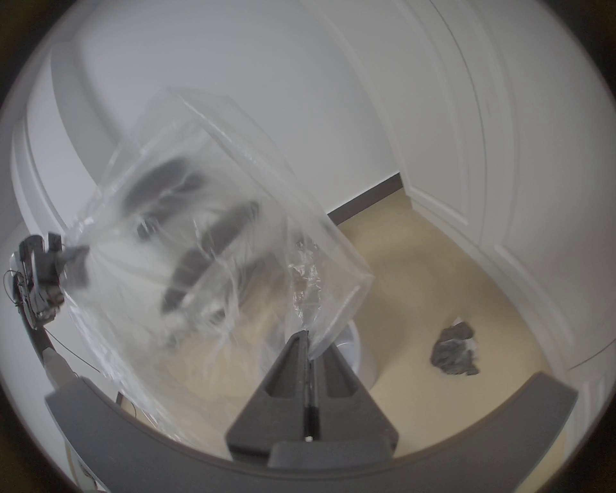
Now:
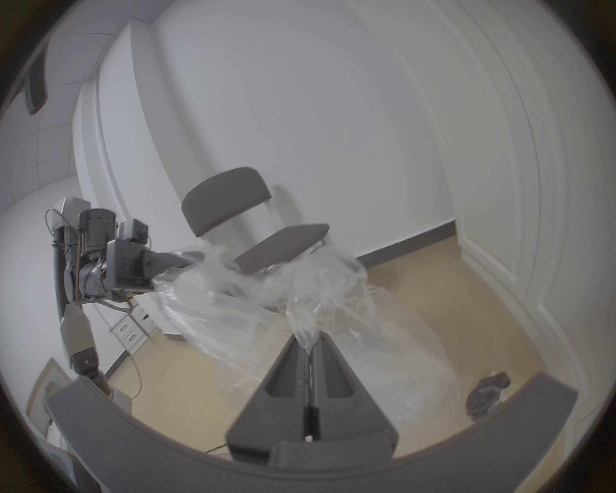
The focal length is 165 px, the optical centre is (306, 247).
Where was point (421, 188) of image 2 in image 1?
[361, 144]
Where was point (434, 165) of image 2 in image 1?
[372, 119]
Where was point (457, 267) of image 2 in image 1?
[409, 217]
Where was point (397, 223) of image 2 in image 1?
[343, 184]
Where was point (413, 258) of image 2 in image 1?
[365, 215]
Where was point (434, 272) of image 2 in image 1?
[387, 225]
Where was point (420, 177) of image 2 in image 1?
[358, 133]
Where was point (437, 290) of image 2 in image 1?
[391, 243]
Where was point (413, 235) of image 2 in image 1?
[361, 192]
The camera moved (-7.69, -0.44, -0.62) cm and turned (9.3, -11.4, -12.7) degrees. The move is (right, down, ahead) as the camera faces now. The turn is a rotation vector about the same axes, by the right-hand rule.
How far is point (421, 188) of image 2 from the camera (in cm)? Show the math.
Same point in image 1: (361, 144)
Lens distortion: too large to triangulate
Depth by eye ≈ 68.9 cm
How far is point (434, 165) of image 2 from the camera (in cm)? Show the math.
Same point in image 1: (372, 119)
Lens distortion: too large to triangulate
Depth by eye ≈ 62.5 cm
